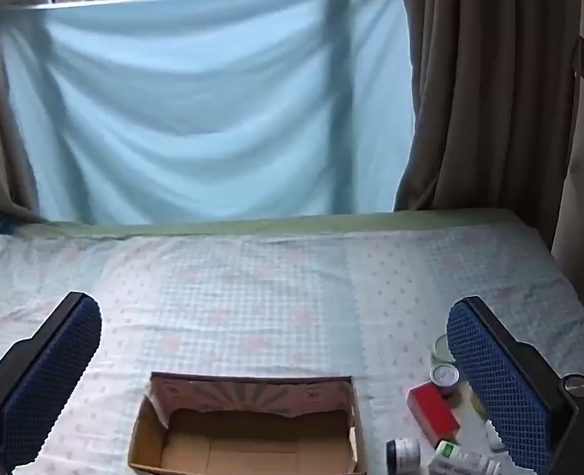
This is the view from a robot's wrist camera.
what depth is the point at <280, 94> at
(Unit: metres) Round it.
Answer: ~1.14 m
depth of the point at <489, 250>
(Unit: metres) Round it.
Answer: ~0.93 m
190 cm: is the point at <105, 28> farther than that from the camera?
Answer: no
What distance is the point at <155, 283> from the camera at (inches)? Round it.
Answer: ~37 in
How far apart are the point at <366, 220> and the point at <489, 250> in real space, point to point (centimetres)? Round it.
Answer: ~34 cm
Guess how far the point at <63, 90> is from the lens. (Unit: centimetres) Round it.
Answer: ~112 cm
